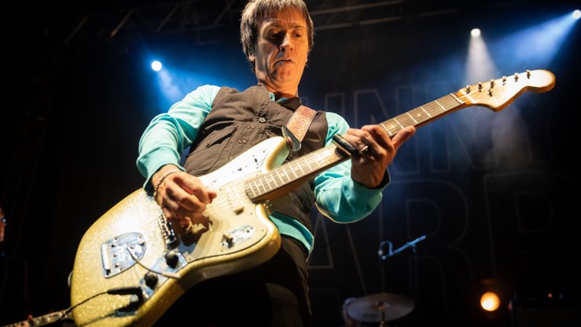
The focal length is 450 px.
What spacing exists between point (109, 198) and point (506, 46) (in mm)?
7538

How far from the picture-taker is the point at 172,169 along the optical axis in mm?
2069

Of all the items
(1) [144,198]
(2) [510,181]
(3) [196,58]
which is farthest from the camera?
(3) [196,58]

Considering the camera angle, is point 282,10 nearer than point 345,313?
Yes

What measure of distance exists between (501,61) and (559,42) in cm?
90

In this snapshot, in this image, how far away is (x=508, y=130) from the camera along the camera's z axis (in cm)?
743

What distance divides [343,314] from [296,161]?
574 centimetres

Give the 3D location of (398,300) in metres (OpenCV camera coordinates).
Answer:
(1.61, 2.04, 6.72)

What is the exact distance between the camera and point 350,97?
26.7 ft

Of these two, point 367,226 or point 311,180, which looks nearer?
point 311,180

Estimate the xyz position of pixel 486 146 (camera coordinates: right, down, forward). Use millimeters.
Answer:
(3236, -273, 7433)

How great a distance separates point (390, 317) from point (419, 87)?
390cm

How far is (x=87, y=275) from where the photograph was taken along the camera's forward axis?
6.52 ft

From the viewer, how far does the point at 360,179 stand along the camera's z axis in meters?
2.10

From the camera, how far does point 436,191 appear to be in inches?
291

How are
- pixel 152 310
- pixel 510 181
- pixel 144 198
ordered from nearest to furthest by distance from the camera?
1. pixel 152 310
2. pixel 144 198
3. pixel 510 181

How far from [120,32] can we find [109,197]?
3.18m

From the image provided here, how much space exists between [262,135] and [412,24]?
6414 millimetres

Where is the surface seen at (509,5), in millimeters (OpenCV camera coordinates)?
(3697, -2660, 7596)

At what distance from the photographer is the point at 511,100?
240 centimetres

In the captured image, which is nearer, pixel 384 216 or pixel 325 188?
pixel 325 188

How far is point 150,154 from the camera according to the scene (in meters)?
2.21

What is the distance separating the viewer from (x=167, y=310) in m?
1.85
